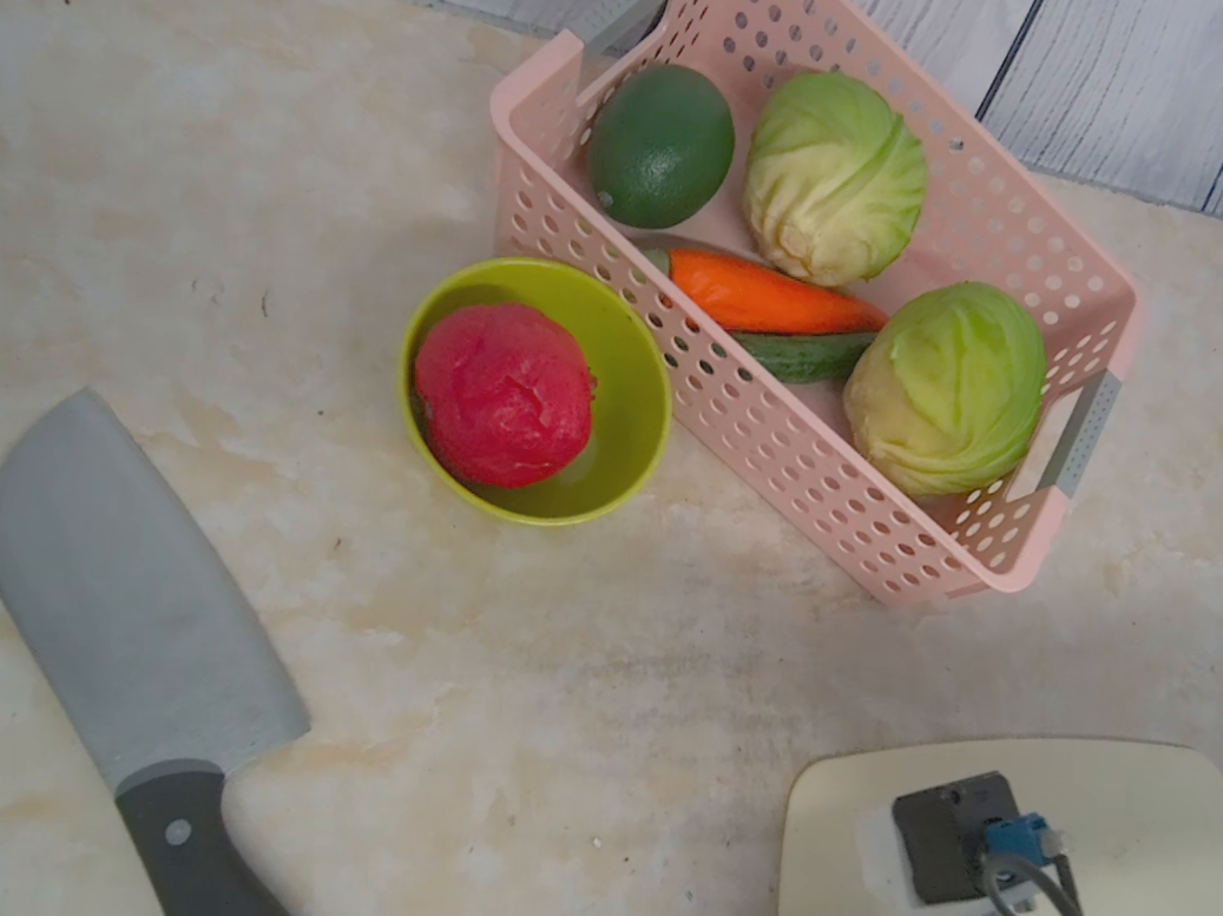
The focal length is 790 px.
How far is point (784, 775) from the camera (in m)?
0.36
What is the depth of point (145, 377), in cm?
31.8
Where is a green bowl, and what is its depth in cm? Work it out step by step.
Position in the image: (606, 475)
Edges: (434, 290), (636, 492)
Size in pixels = √((636 - 434)² + (492 - 290)²) = 286 px
Physical size ≈ 11.3 cm
Distance from the camera = focal length × physical size / size in pixels = 790 × 11.3 / 286 = 31.2 cm
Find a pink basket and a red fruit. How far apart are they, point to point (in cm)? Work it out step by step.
Pink basket: pixel (756, 22), depth ≈ 43.3 cm
Red fruit: pixel (505, 387), depth ≈ 29.6 cm
Offset across the image ≈ 23.4 cm
Depth offset = 43.3 - 29.6 = 13.7 cm
Distance = √(offset across the image² + depth offset²) = √(23.4² + 13.7²) = 27.1 cm
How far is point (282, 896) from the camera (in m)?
0.28
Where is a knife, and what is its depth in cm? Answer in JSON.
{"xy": [119, 593], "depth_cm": 29.2}
